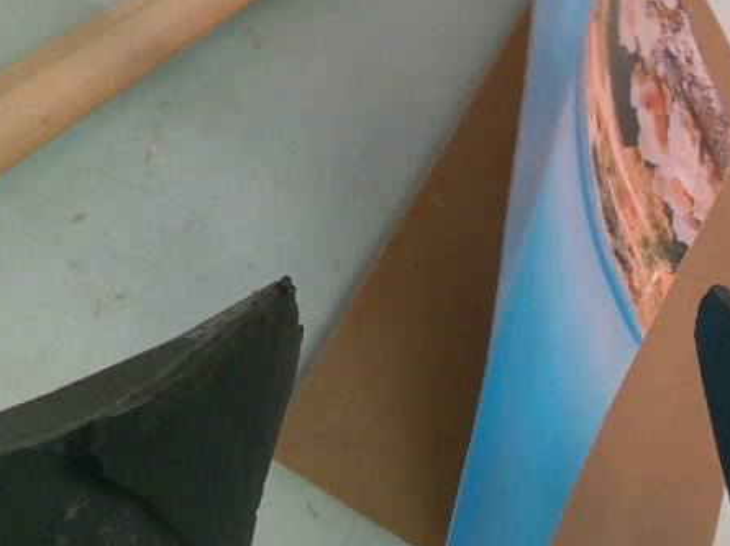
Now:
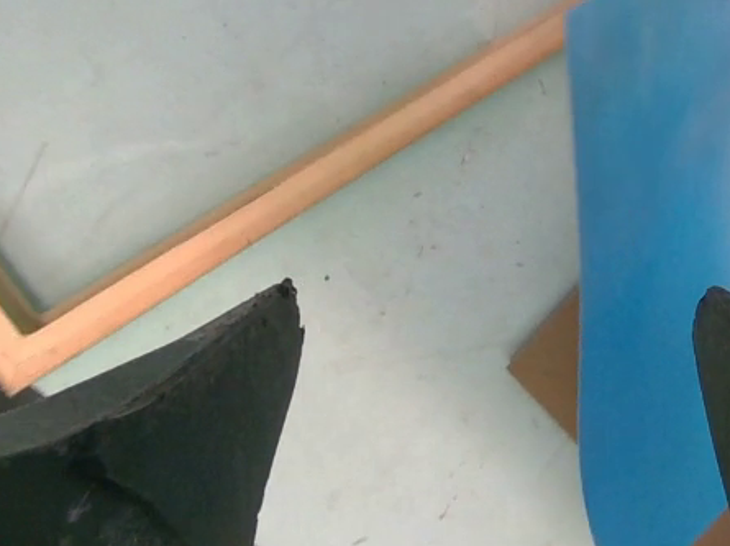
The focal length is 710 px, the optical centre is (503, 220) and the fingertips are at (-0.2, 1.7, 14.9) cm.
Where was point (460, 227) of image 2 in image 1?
[158, 258]
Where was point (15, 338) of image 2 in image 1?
out of view
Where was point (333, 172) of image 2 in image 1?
out of view
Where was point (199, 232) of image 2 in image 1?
out of view
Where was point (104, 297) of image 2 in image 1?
out of view
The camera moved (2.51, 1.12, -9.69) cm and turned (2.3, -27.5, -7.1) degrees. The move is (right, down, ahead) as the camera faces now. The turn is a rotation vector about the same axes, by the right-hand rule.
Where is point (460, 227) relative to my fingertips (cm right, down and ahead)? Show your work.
Same point in image 1: (158, 258)
Lens distortion: small
With the camera's turn undone = (158, 258) rotated by (-2.3, 27.5, 7.1) degrees = (518, 263)
Disparity in x = 518 - 460 = 58 px
Pixels from centre = 518 - 503 = 15 px
Depth = (focal length * move right - pixels from centre * move ahead) / disparity = (710 * 2.51 - 15 * (-9.69)) / 58 = (1782.1 - (-145.35)) / 58 = 1927.45 / 58 = 33.2 cm
Right of the camera = (x - centre x) * depth / focal length = (460 - 503) * 33.2 / 710 = -2.0 cm
Down from the camera = (y - centre y) * depth / focal length = (227 - 220) * 33.2 / 710 = 0.3 cm
Offset = (right, down, depth) - fingertips = (-2.0, 0.3, 33.2) - (-0.2, 1.7, 14.9) = (-1.8, -1.4, 18.3) cm
Is that point where the fingertips would close? no
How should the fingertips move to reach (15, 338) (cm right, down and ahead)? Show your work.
Same point in image 1: out of view, so can't triangulate
Depth by eye ~ 25.6 cm
Right of the camera ~ -17.8 cm
Down from the camera ~ 4.3 cm
Offset = (right, down, depth) - fingertips = (-17.8, 4.3, 25.6) - (-0.2, 1.7, 14.9) = (-17.6, 2.6, 10.7) cm
Is that point where the fingertips would close? no
